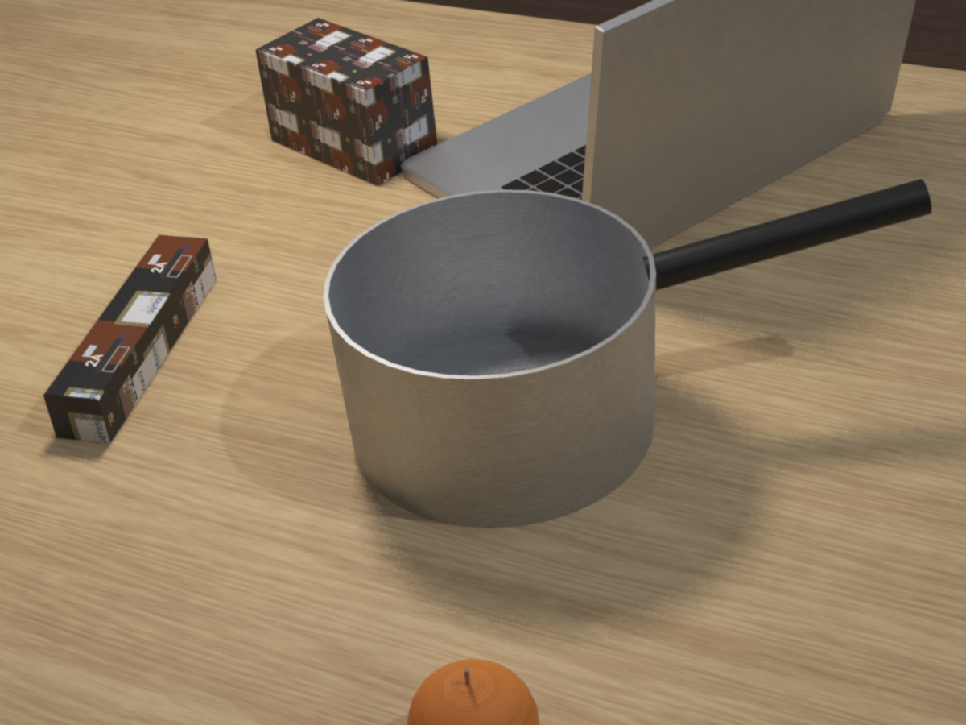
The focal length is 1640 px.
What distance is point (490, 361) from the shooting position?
1101 mm

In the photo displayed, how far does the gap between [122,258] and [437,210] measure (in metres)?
0.309

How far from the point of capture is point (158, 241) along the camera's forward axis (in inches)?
47.02

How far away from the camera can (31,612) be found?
951mm

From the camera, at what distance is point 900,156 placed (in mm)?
1276

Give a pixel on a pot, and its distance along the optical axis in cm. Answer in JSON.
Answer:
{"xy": [520, 315], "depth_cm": 111.5}

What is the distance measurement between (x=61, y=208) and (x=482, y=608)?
0.582 metres

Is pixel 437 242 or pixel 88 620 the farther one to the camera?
pixel 437 242

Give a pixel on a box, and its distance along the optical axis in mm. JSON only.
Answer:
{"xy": [130, 340], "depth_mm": 1097}

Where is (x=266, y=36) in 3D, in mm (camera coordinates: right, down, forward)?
(-204, -306, 1540)

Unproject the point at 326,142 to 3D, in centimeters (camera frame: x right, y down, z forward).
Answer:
(-12.6, -17.7, 132.3)

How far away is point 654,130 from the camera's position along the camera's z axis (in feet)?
3.668

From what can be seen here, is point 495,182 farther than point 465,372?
Yes

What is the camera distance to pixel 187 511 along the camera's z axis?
1011 millimetres

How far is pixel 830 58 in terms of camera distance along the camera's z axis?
47.76 inches

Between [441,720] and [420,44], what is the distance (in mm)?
848

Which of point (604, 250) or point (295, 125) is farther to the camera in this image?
point (295, 125)

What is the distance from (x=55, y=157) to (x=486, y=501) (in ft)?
2.012

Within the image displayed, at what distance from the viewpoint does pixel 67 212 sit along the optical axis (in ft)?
4.303
